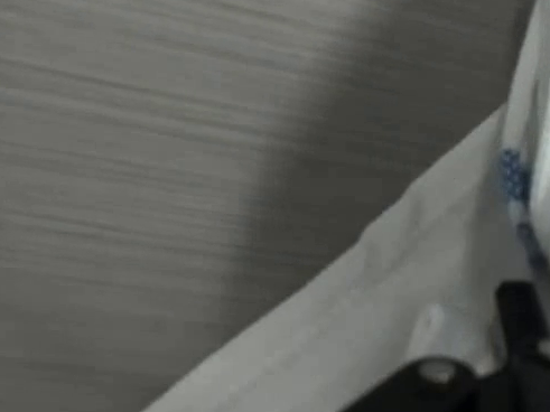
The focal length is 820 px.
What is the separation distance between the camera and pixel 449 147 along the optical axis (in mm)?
221

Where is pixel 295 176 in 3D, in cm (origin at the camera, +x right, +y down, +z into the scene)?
(0.6, -0.8, 22.0)

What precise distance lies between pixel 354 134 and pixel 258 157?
0.026 meters

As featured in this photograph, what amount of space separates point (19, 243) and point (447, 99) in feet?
0.375

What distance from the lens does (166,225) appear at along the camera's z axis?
0.221 m

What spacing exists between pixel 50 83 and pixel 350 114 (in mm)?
72

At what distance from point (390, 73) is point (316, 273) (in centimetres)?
5.9

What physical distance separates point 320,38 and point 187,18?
0.106ft

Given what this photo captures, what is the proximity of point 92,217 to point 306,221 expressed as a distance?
2.11 inches

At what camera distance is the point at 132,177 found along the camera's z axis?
0.217m

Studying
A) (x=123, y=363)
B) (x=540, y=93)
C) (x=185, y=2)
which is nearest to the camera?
(x=540, y=93)

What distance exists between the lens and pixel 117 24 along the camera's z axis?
206 millimetres

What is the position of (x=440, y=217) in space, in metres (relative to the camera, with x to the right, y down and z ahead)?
(0.043, 0.003, 0.211)

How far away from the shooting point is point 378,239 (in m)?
0.219

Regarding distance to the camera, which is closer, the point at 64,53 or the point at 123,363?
the point at 64,53

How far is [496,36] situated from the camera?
21.3cm

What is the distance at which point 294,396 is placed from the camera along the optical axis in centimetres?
22.0

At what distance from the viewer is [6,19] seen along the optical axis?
0.668 feet

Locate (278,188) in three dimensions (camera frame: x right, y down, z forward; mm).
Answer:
(1, -5, 221)

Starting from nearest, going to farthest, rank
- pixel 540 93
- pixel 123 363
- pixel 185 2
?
pixel 540 93 → pixel 185 2 → pixel 123 363

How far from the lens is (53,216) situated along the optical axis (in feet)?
0.718

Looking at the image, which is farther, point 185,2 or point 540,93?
point 185,2
